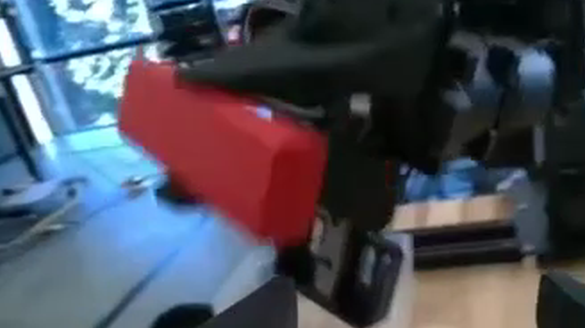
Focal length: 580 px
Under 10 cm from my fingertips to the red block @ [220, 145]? Yes
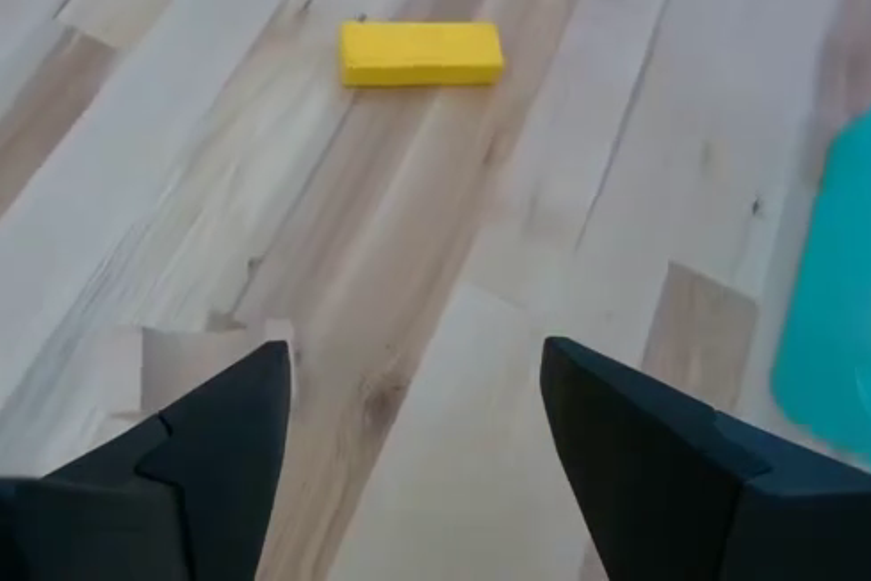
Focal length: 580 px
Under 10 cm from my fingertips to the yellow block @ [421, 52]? No
